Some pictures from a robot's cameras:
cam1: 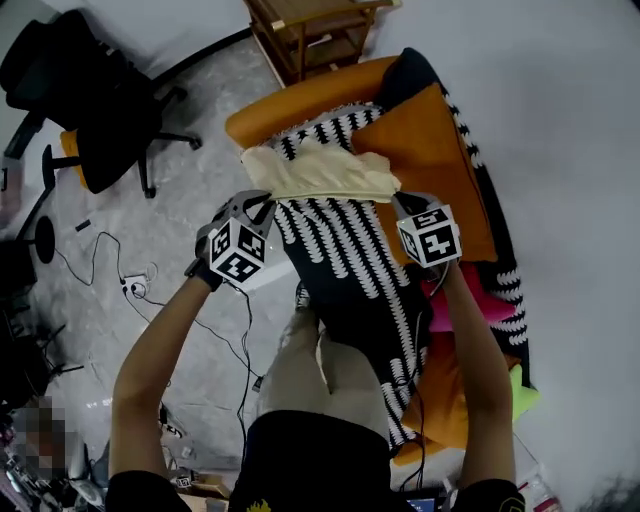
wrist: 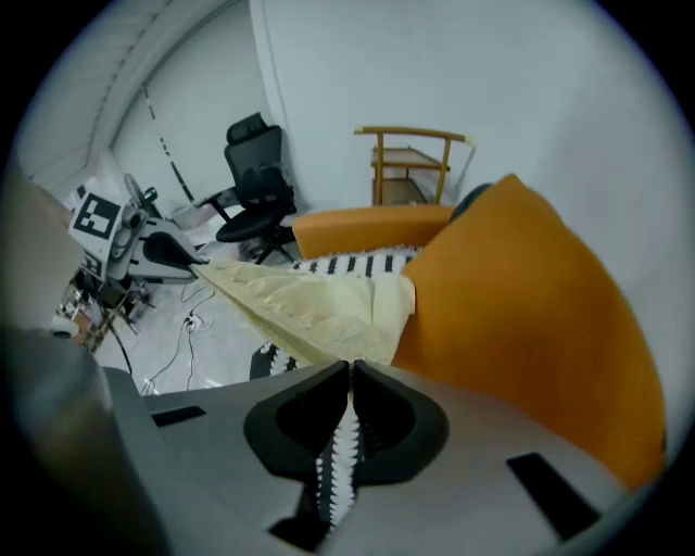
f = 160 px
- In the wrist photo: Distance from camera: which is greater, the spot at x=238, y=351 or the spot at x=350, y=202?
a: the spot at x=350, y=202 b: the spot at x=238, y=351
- a
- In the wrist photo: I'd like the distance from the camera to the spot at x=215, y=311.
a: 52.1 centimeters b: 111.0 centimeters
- b
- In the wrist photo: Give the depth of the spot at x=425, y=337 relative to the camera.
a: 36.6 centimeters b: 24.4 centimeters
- b
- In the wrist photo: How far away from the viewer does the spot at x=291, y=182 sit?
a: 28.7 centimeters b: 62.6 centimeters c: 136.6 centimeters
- c
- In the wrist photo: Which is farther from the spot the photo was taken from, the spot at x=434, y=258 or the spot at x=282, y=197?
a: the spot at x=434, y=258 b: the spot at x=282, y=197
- b
